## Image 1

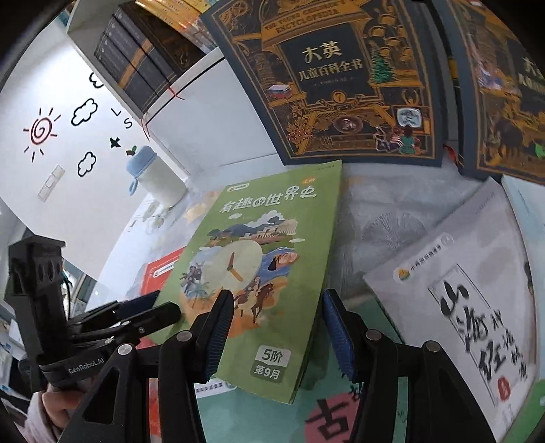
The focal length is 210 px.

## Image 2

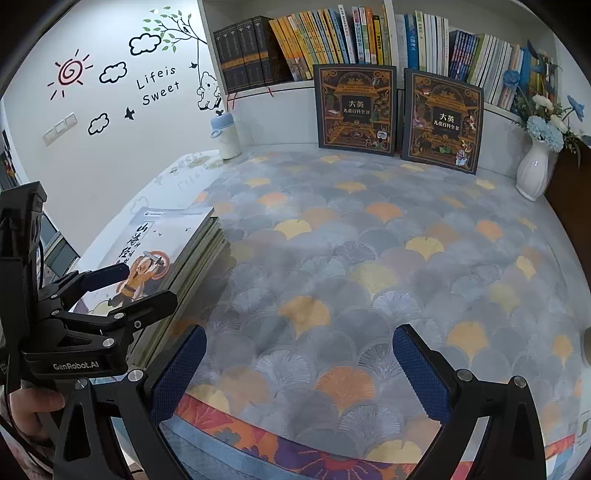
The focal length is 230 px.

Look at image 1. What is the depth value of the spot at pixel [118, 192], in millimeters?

1135 mm

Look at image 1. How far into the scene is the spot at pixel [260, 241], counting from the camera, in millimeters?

174 mm

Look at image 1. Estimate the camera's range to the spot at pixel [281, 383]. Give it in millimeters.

98 mm

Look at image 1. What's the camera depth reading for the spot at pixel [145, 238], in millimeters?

392 mm

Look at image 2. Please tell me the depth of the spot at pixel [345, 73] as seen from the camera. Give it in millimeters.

379 mm

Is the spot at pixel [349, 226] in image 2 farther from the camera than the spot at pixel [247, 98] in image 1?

yes

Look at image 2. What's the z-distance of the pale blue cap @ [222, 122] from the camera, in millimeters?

515 mm

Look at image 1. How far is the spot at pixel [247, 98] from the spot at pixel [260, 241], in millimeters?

185 mm

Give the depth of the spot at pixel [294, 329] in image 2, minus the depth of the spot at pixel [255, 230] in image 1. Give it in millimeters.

31 mm

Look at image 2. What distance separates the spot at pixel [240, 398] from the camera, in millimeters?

184 mm

